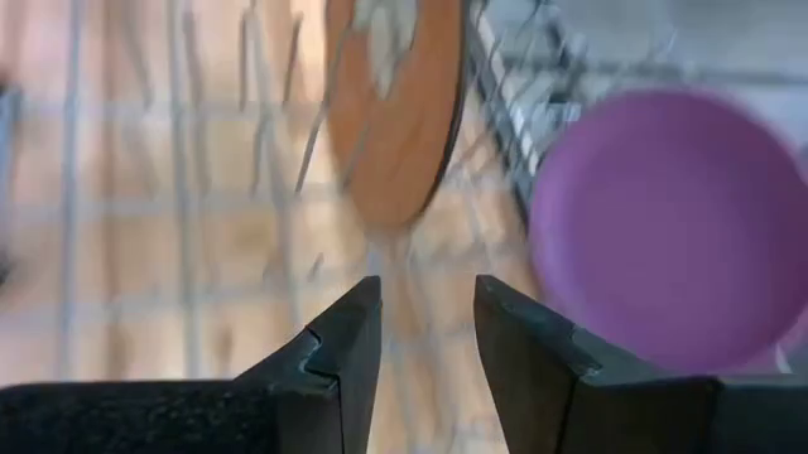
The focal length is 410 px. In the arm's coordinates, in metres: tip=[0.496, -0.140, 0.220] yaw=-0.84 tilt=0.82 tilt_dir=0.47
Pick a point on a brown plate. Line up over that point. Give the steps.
Brown plate: pixel (394, 120)
Spot straight below the gripper: (336, 369)
Error right in the picture: about 0.008 m
Error up in the picture: about 0.129 m
Picture right, in the arm's axes = (cos(yaw), sin(yaw)) = (cos(-0.84), sin(-0.84)) = (0.667, -0.745)
Picture up, in the arm's axes = (-sin(yaw), cos(yaw)) = (0.745, 0.667)
Move = error right * picture right + error up * picture up = 0.008 * (0.667, -0.745) + 0.129 * (0.745, 0.667) = (0.101, 0.080) m
New position = tip + move = (0.496, -0.140) + (0.101, 0.080) = (0.597, -0.060) m
Length of the move = sqrt(0.101^2 + 0.080^2) = 0.129 m
Already lined up (within 0.02 m)? 0.129 >= 0.02, so no
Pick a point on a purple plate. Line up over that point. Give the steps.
Purple plate: pixel (669, 212)
Spot straight below the gripper: (336, 369)
Error right in the picture: about 0.193 m
Error up in the picture: about 0.091 m
Picture right, in the arm's axes = (cos(yaw), sin(yaw)) = (cos(-0.84), sin(-0.84)) = (0.667, -0.745)
Picture up, in the arm's axes = (-sin(yaw), cos(yaw)) = (0.745, 0.667)
Move = error right * picture right + error up * picture up = 0.193 * (0.667, -0.745) + 0.091 * (0.745, 0.667) = (0.197, -0.083) m
New position = tip + move = (0.496, -0.140) + (0.197, -0.083) = (0.693, -0.223) m
Length of the move = sqrt(0.197^2 + (-0.083)^2) = 0.214 m
Already lined up (within 0.02 m)? 0.214 >= 0.02, so no
